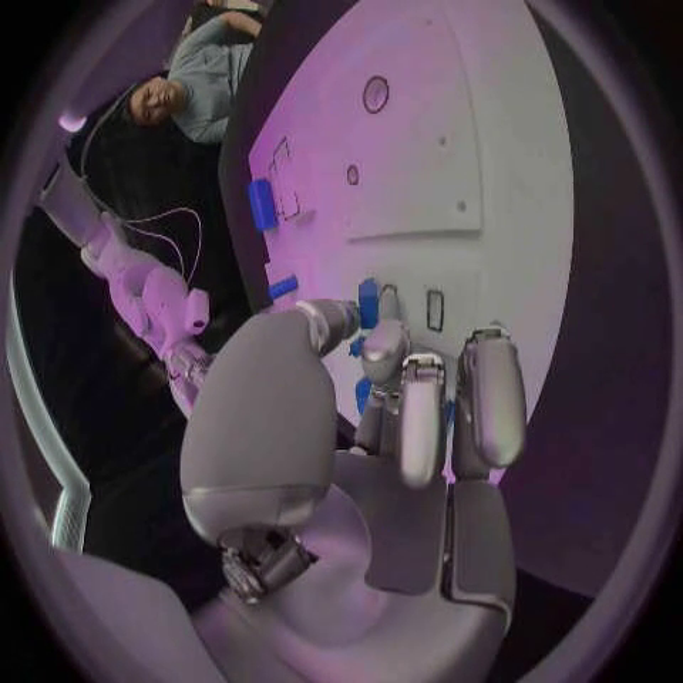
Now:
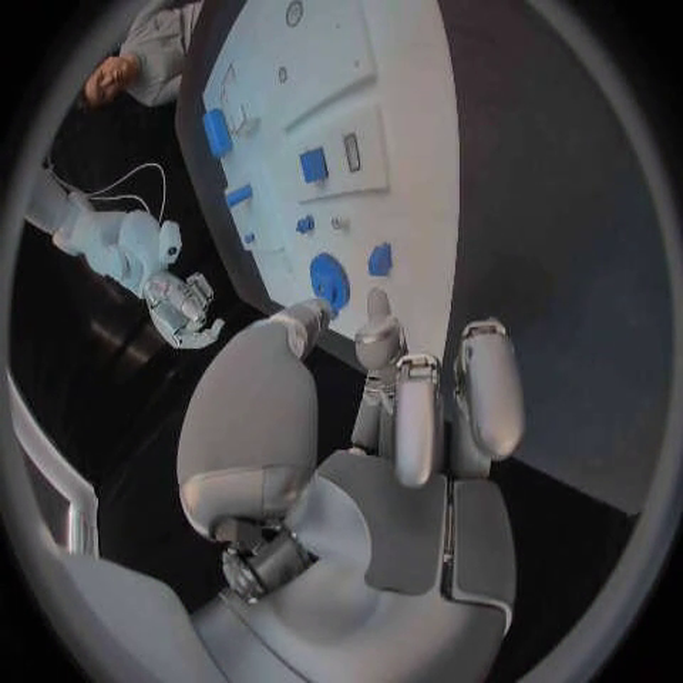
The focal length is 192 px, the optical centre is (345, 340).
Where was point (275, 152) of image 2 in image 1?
[332, 259]
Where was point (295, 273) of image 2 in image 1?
[336, 379]
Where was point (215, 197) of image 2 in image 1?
[255, 266]
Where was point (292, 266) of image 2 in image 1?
[334, 371]
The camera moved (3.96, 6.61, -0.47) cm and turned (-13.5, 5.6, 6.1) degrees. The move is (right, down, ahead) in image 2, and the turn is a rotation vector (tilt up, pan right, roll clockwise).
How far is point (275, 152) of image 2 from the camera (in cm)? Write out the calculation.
Match in image 1: (332, 259)
Lens distortion: too large to triangulate
Depth ≈ 17.0 cm
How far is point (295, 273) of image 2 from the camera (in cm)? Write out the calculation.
Match in image 1: (336, 379)
Lens distortion: too large to triangulate
Depth ≈ 29.1 cm
